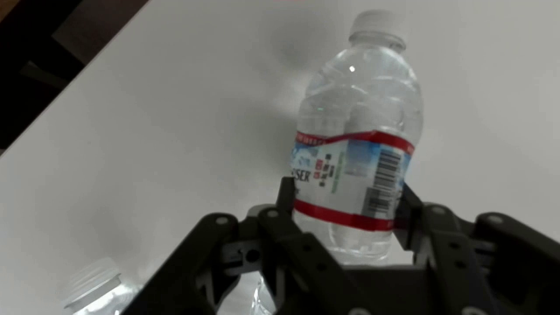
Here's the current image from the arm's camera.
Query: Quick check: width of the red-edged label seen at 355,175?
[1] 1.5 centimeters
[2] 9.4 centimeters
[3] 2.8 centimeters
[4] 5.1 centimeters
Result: 4
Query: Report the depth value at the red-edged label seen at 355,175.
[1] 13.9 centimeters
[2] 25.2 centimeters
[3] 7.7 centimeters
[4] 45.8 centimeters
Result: 1
